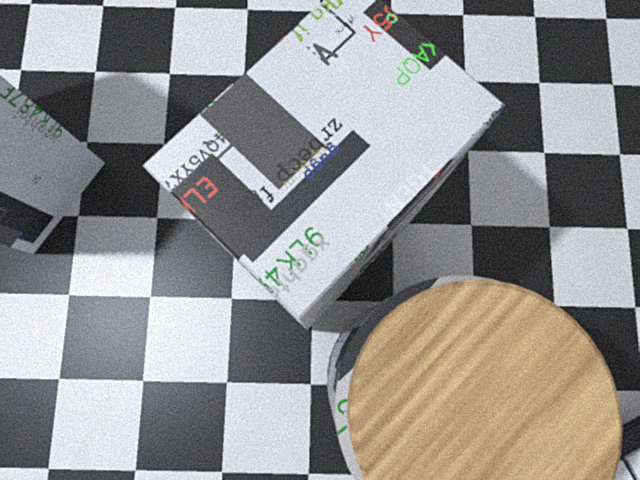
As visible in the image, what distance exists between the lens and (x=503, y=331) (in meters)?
0.152

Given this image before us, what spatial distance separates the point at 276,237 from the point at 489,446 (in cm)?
8.7

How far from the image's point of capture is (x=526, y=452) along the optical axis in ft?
0.477

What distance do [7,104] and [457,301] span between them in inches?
8.17

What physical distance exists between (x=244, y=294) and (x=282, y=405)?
68mm

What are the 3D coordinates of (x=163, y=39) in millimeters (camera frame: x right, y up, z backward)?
(-103, 132, -332)

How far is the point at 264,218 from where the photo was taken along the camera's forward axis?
5.83 inches

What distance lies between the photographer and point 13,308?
0.973 feet

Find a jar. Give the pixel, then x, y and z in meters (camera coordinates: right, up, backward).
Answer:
[472,388], at (0.045, -0.044, -0.149)

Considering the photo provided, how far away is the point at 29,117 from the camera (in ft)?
0.778

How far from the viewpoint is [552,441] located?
0.146 m

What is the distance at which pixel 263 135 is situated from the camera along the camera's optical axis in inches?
6.03

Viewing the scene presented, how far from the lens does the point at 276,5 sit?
33.8 centimetres

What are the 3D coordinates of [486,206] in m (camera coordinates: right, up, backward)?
(0.103, 0.021, -0.312)

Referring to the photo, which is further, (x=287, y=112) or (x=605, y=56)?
(x=605, y=56)

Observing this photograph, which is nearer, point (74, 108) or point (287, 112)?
point (287, 112)

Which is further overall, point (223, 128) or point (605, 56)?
point (605, 56)

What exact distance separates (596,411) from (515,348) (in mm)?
29
